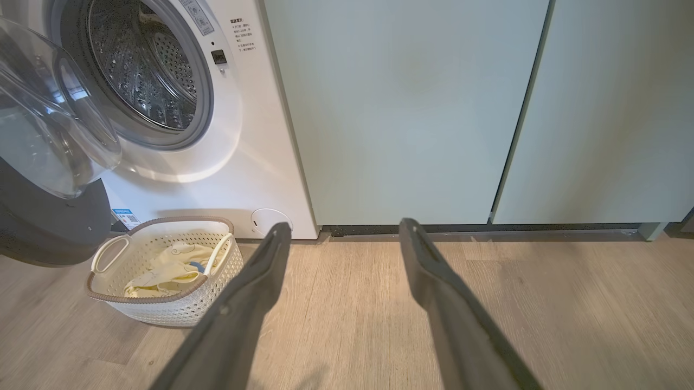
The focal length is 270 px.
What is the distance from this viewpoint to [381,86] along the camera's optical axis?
45.9cm

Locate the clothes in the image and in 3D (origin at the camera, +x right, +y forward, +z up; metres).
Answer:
[167,266], at (-0.387, 0.571, -0.157)

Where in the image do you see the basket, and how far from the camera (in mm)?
(162, 311), 515 mm

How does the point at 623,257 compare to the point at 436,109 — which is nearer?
the point at 436,109

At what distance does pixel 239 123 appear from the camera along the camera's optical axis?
53.8cm

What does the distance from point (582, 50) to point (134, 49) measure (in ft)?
2.740

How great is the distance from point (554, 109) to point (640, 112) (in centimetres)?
14.9

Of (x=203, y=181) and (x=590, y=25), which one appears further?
(x=203, y=181)

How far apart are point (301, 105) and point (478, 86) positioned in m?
0.309

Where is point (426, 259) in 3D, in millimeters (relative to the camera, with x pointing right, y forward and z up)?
(26, 85, -21)

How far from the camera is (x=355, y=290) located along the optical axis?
0.625 metres

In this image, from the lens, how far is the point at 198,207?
0.702 metres

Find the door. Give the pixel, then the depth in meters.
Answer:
[48,125], 0.387 meters

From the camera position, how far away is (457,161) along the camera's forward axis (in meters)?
0.533

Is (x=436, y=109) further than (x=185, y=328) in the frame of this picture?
No

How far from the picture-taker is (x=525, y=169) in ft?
1.731

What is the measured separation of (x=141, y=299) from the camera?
1.584 ft

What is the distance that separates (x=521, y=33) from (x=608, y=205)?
1.438 feet

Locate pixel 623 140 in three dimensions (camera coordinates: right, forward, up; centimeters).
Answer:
(50.6, 46.6, 9.8)

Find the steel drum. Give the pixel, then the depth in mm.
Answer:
(141,71), 572 mm

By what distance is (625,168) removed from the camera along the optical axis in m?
0.499
